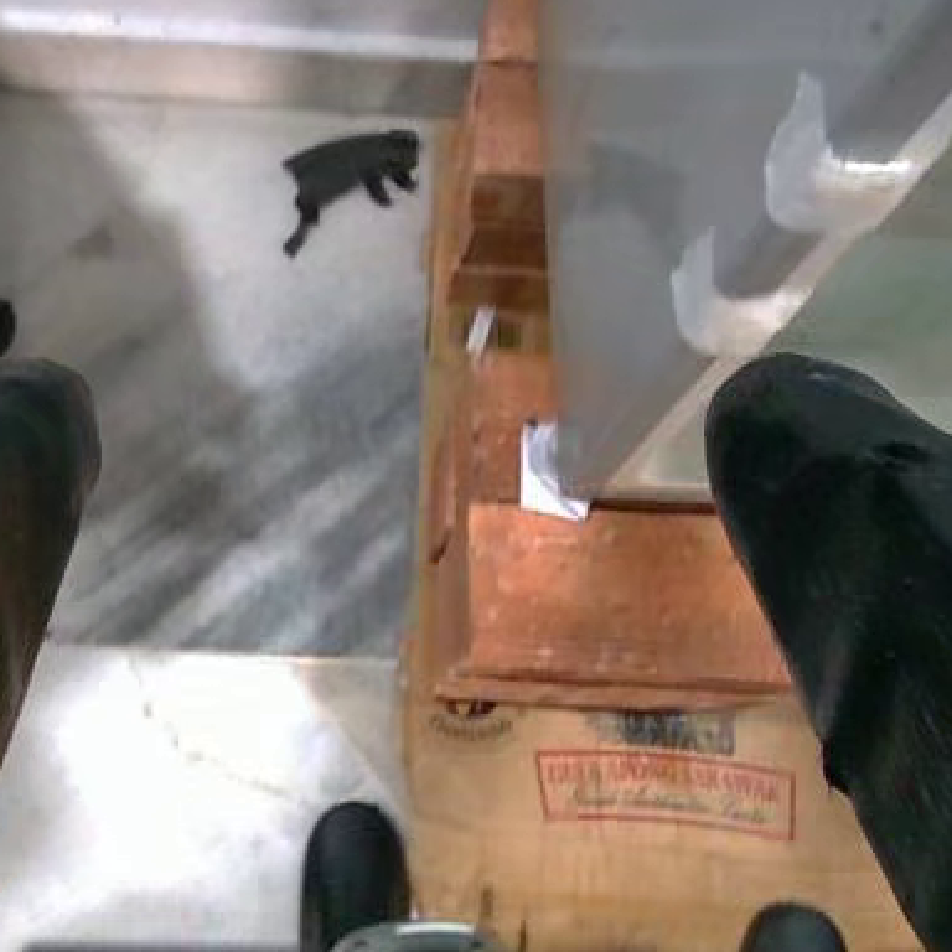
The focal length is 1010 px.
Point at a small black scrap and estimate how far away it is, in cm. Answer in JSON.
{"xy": [358, 159], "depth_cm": 90.5}
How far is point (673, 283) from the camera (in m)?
0.38
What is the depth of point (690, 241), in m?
0.36
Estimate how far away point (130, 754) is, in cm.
70.3
